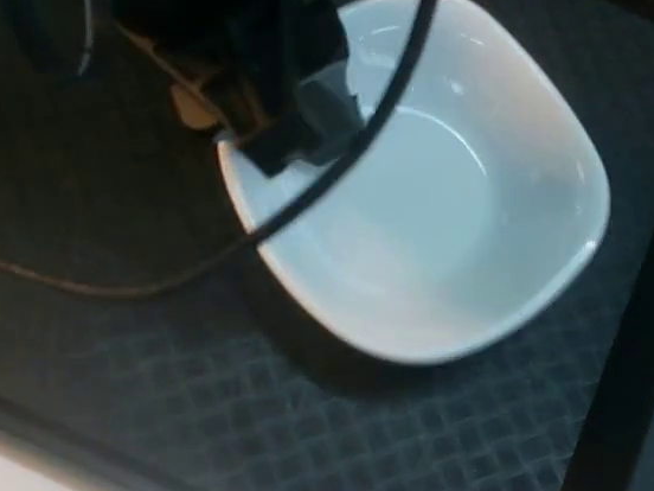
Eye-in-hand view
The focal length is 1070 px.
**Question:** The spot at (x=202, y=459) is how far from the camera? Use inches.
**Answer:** About 14.3 in from the camera.

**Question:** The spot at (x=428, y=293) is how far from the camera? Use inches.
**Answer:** About 15.6 in from the camera.

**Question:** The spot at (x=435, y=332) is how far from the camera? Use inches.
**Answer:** About 15.1 in from the camera.

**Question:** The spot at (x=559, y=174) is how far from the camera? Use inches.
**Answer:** About 15.7 in from the camera.

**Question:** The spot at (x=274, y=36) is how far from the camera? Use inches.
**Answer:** About 12.4 in from the camera.

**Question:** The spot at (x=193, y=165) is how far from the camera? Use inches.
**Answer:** About 15.8 in from the camera.

